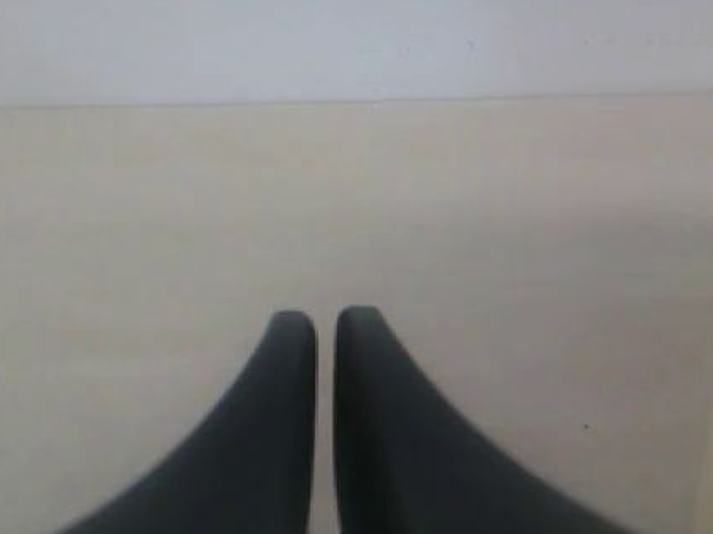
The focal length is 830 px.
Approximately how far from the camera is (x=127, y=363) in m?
0.422

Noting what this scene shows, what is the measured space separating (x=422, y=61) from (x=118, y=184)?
0.266 meters

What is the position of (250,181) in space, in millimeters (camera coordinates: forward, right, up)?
(576, -74, 60)

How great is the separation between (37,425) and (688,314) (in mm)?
333

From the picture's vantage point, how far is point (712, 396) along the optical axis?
1.331 ft

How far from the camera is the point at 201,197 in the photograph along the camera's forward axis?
0.557 m

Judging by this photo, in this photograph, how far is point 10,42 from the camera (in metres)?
0.638

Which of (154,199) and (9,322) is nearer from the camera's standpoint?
(9,322)

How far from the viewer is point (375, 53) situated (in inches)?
26.09

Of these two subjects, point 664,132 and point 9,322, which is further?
point 664,132

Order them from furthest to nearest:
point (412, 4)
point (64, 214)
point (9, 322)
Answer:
point (412, 4) > point (64, 214) > point (9, 322)

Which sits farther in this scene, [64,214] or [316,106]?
[316,106]

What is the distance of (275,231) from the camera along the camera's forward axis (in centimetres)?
52.0

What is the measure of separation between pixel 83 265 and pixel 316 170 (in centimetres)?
17.8

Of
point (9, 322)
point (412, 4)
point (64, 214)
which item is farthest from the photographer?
point (412, 4)

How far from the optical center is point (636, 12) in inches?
25.94

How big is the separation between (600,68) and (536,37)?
63mm

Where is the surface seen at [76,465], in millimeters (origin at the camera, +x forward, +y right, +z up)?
(369, -122, -86)

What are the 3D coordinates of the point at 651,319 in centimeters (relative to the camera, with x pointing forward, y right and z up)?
(45.2, 15.6, -2.7)

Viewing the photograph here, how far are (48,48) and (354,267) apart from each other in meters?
0.338

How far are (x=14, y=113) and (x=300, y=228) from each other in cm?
30.2

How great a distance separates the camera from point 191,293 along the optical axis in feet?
1.536

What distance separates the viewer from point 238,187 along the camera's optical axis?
56.7 centimetres
